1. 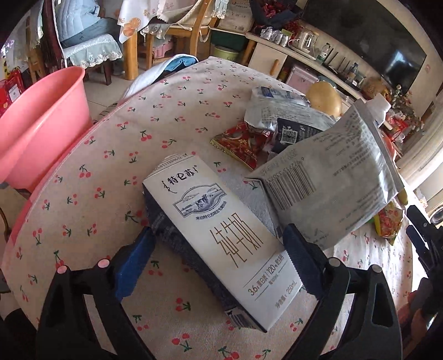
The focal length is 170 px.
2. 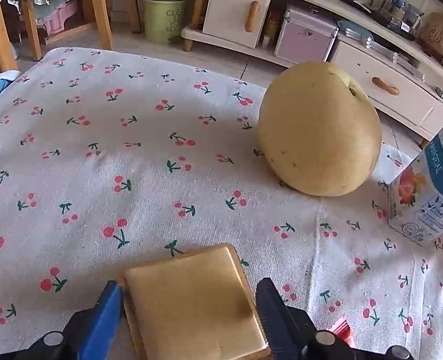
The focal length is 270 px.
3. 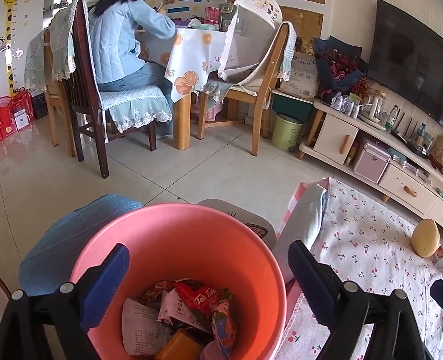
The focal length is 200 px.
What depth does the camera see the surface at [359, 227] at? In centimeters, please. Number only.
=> 31.7
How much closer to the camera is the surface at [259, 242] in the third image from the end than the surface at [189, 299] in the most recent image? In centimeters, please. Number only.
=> 15.1
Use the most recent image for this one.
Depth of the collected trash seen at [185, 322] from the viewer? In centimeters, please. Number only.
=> 22.5
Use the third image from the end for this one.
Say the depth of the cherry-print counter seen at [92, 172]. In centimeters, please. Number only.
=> 12.9
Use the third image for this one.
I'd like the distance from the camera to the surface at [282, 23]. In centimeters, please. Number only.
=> 82.4
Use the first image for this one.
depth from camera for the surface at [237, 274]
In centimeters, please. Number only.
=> 8.4
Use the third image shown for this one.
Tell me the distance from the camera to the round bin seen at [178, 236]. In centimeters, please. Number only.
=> 24.9
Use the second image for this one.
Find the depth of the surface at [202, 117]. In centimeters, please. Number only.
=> 20.2
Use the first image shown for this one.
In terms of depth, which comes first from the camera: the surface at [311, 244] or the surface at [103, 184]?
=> surface at [311, 244]
